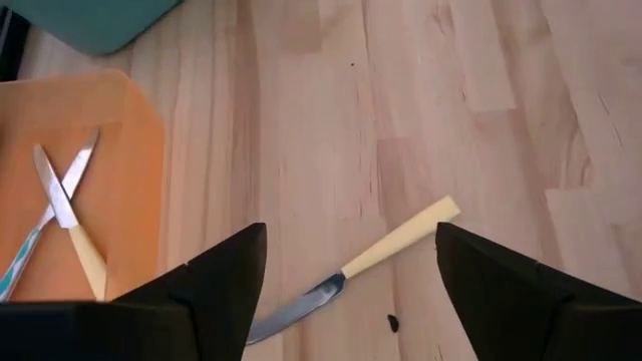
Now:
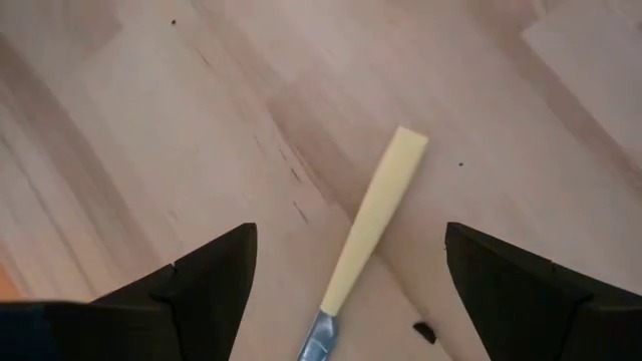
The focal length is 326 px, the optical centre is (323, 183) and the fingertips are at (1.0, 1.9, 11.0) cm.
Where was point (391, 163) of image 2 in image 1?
[431, 212]
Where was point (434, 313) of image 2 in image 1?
[405, 315]
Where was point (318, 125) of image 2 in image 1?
[400, 169]
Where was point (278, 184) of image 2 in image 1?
[357, 186]
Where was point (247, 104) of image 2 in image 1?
[366, 134]
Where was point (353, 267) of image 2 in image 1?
[374, 257]
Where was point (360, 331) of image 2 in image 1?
[353, 299]
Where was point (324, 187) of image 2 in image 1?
[383, 204]
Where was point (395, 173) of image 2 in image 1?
[430, 219]
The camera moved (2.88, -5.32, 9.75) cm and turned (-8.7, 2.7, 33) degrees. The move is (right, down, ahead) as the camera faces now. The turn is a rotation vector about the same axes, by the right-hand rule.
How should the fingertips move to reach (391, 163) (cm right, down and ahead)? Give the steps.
Match in image 1: (431, 212)
Lens distortion: small
Without the rotation = (431, 212) rotated by (8.7, -2.7, -33) degrees = (401, 106)
Disparity in y = 106 − 163 = -57 px
Pixels from centre = 106 − 183 = -77 px
Depth = (focal length × move down − pixels from centre × move ahead) / disparity = (326 × (-5.32) − (-77) × 9.75) / (-57) = (-1734.32 − (-750.75)) / (-57) = -983.57 / (-57) = 17.3 cm
Right of the camera = (x − centre x) × depth / focal length = (391 − 323) × 17.3 / 326 = 3.6 cm
Down from the camera = (y − centre y) × depth / focal length = (163 − 183) × 17.3 / 326 = -1.1 cm
From the fingertips = (right, down, depth) − fingertips = (3.6, -1.1, 17.3) − (1.0, 1.9, 11.0) = (2.6, -3.0, 6.3) cm
Between the fingers? no
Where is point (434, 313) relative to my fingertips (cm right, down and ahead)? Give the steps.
Match in image 1: (405, 315)
Lens distortion: small
Without the rotation = (405, 315) rotated by (8.7, -2.7, -33) degrees = (429, 204)
Disparity in y = 204 − 313 = -109 px
Pixels from centre = 204 − 183 = 21 px
Depth = (focal length × move down − pixels from centre × move ahead) / disparity = (326 × (-5.32) − 21 × 9.75) / (-109) = (-1734.32 − 204.75) / (-109) = -1939.07 / (-109) = 17.8 cm
Right of the camera = (x − centre x) × depth / focal length = (434 − 323) × 17.8 / 326 = 6.1 cm
Down from the camera = (y − centre y) × depth / focal length = (313 − 183) × 17.8 / 326 = 7.1 cm
From the fingertips = (right, down, depth) − fingertips = (6.1, 7.1, 17.8) − (1.0, 1.9, 11.0) = (5.1, 5.2, 6.8) cm
Between the fingers? no
